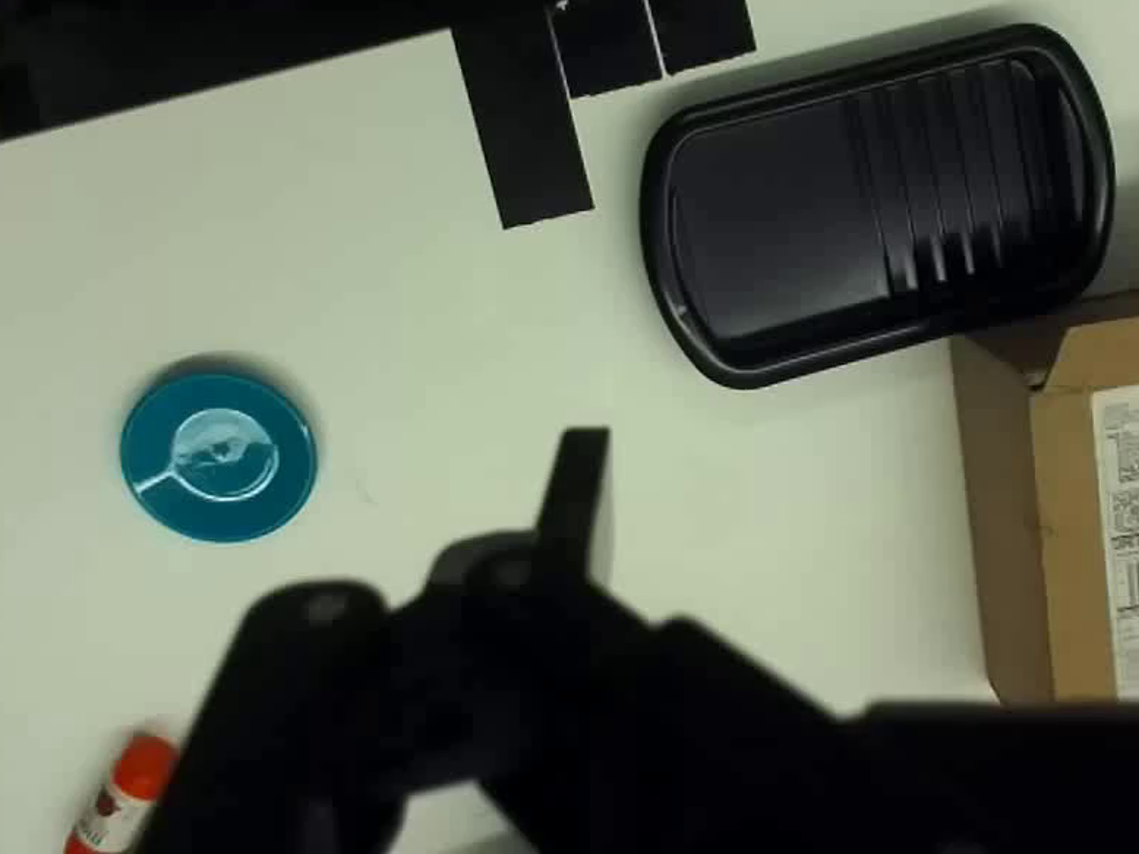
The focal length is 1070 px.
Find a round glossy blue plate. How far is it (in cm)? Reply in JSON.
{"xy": [218, 456], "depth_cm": 57.6}
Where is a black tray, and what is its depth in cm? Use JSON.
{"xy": [876, 207], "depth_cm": 58.4}
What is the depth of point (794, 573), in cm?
64.4
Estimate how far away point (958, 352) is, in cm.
61.0
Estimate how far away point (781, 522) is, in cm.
63.5
